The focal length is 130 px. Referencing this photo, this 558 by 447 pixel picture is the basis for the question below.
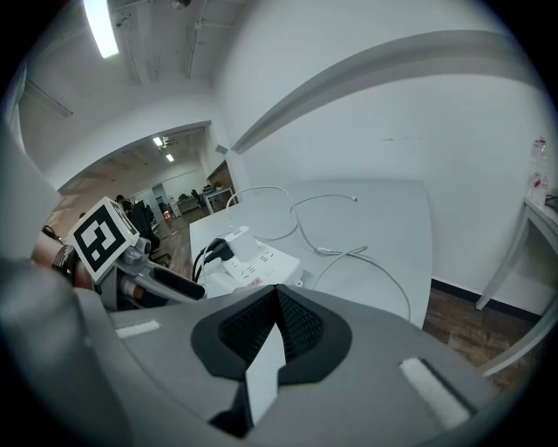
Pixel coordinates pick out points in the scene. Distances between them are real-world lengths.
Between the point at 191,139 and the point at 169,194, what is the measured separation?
2459 millimetres

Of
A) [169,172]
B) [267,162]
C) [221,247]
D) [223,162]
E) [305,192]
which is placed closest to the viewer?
[221,247]

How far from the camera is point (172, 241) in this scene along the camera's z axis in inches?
118.64

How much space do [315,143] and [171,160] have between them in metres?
6.06

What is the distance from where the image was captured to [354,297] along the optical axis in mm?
147

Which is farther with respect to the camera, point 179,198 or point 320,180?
point 179,198

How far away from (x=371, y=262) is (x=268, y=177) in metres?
1.85

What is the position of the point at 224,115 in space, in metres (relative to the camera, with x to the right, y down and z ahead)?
(-0.989, -1.913, 1.902)

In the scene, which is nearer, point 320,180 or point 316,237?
point 316,237

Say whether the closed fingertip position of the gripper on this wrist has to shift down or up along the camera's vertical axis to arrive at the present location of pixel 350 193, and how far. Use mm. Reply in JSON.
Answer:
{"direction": "up", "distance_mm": 175}

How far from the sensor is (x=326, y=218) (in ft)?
1.25

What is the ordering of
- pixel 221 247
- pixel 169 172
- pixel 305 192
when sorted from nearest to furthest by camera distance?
pixel 221 247, pixel 305 192, pixel 169 172

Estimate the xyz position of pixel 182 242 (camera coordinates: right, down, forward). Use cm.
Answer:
(-234.1, 52.8, 274.3)

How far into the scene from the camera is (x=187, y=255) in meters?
2.11

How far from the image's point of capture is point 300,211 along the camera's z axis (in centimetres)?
49.0

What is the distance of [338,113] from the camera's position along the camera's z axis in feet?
2.41

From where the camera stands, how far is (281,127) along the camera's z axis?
4.065 ft

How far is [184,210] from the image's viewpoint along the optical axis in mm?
4942

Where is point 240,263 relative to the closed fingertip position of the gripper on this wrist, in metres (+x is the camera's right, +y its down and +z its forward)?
(-0.064, 0.026, 0.124)

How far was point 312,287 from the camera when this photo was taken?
0.17m

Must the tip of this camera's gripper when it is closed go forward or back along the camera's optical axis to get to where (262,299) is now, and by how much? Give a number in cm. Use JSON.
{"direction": "back", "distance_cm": 1.9}

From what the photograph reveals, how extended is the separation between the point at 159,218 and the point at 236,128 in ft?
17.84

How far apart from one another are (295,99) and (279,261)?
1.32 metres

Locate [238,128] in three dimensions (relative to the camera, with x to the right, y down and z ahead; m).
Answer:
(-0.600, -1.369, 1.668)

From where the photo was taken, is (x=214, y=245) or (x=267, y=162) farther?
(x=267, y=162)

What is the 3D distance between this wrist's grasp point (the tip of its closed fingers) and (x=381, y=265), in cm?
18.6

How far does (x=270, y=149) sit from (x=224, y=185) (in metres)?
3.31
